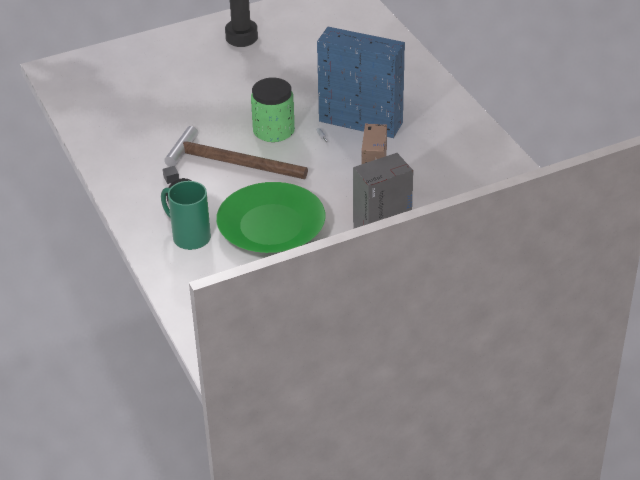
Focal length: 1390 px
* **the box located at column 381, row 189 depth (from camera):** 2.54 m
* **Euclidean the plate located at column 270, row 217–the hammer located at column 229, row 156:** 0.19 m
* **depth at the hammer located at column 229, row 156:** 2.82 m
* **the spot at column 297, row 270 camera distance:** 2.21 m
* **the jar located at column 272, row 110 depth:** 2.83 m
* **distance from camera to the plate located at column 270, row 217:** 2.71 m
